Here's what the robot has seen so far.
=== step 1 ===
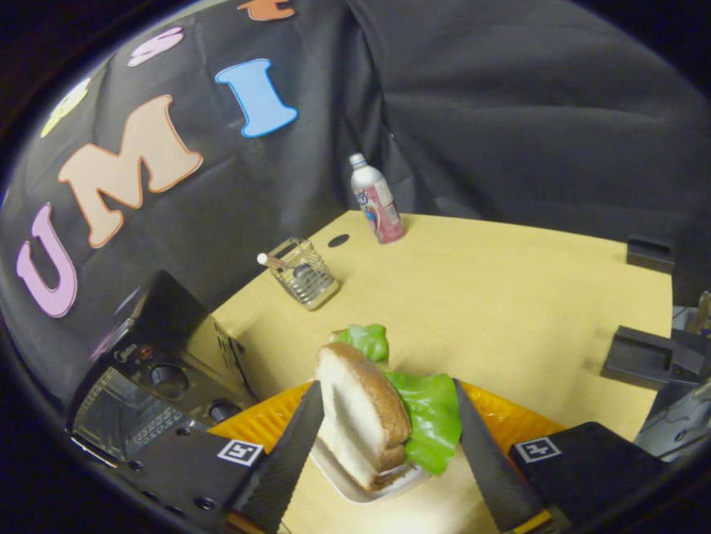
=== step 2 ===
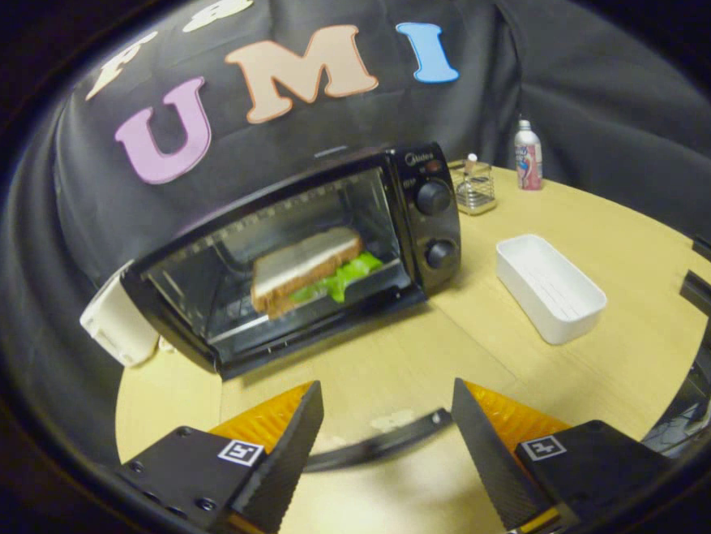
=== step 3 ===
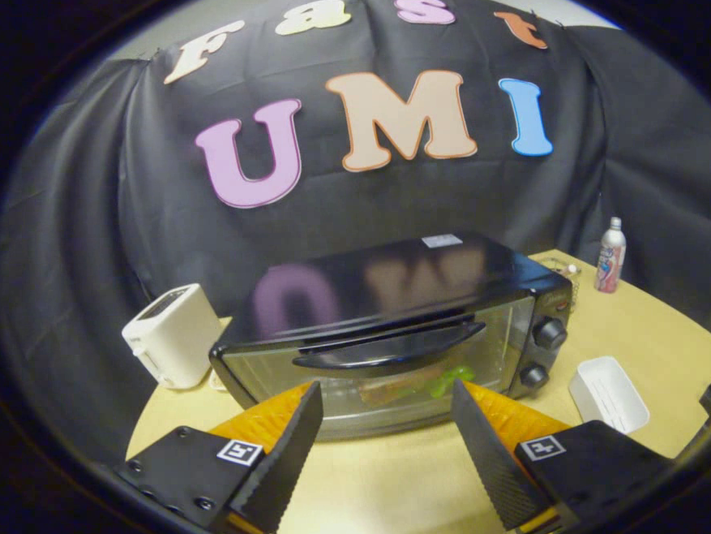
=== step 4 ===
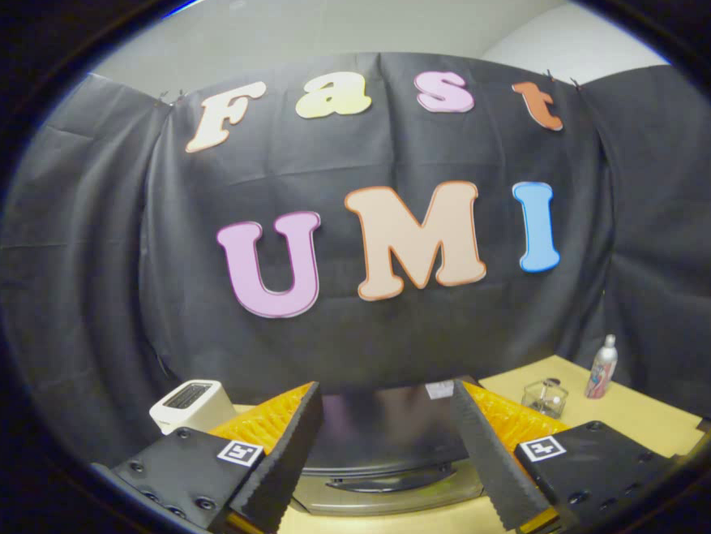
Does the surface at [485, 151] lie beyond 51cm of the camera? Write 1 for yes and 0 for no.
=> 1
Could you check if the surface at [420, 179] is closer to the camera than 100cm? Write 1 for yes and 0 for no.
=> 1
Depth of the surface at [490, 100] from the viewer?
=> 63.6cm from the camera.
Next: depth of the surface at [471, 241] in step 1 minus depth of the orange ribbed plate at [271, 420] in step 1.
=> 30.4cm more distance.
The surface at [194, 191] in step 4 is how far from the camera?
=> Close to 66.8cm.
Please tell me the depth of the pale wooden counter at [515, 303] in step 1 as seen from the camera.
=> Maybe 25.7cm.
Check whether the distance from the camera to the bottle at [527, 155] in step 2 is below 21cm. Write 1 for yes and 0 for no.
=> 0
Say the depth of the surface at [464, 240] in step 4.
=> Roughly 65.0cm from the viewpoint.
